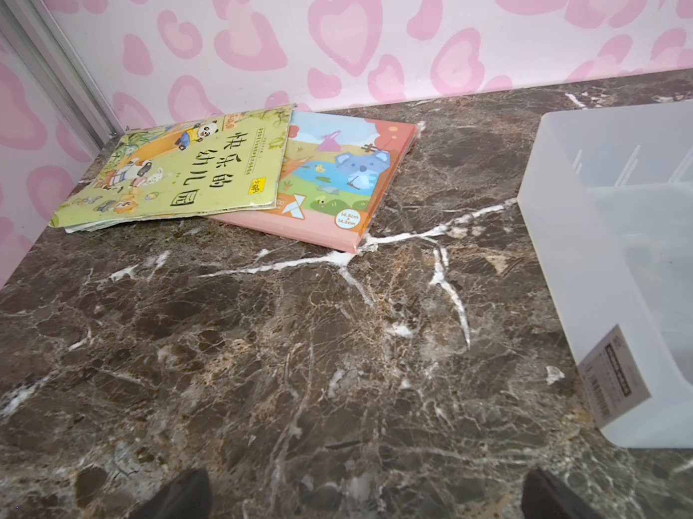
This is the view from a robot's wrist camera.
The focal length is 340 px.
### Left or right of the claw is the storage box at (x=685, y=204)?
Right.

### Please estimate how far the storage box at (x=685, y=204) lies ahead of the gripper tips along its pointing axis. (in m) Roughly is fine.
0.16 m.

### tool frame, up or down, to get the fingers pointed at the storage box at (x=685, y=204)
Up.

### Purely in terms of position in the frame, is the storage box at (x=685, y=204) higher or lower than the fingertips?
Higher.

